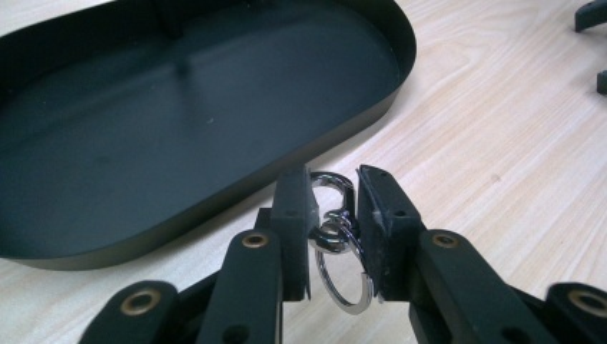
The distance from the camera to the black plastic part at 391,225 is 9 cm.
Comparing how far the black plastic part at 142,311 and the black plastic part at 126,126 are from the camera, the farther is the black plastic part at 126,126.
